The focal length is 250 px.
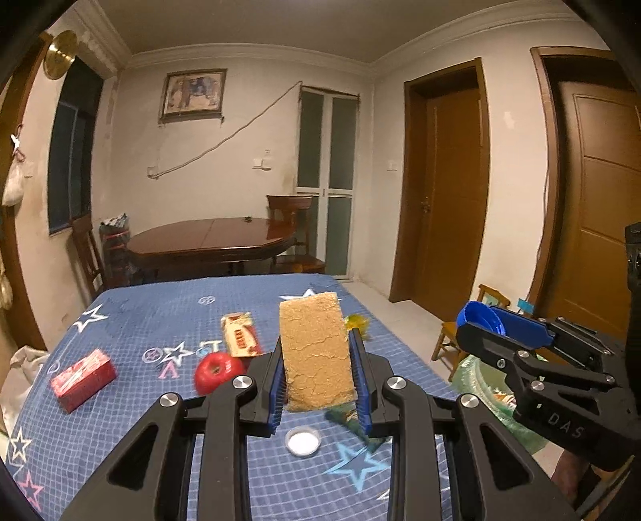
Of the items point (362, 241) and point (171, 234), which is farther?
point (362, 241)

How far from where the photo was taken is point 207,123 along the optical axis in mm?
1679

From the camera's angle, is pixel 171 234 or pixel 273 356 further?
pixel 171 234

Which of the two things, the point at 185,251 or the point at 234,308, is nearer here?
the point at 234,308

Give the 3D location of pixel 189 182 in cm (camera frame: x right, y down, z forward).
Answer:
(-114.0, -78.7, 181.6)

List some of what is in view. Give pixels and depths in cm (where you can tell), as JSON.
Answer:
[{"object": "red box", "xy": [82, 379]}, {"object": "flat carton", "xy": [240, 335], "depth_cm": 40.5}, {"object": "red apple", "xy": [216, 371], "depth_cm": 27.2}, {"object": "cap", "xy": [479, 321]}, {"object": "tan sponge", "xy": [315, 351], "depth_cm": 9.0}, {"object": "small white lid", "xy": [303, 440], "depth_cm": 24.4}]

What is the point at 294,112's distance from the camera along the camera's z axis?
191.0cm

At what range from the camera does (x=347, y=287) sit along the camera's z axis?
2.523m

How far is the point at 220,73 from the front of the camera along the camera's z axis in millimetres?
1511

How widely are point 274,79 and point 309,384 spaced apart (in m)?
2.493

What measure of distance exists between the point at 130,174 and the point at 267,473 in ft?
7.906

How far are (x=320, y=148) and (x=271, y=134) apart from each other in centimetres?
50.1

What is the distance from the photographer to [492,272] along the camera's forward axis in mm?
1192

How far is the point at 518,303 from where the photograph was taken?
3.304 ft

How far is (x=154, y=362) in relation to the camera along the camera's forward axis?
12.98 inches

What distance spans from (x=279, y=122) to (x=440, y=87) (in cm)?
144.3

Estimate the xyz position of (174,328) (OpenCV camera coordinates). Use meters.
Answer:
(-0.301, 0.115, 0.433)

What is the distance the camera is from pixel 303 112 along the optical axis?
77.29 inches
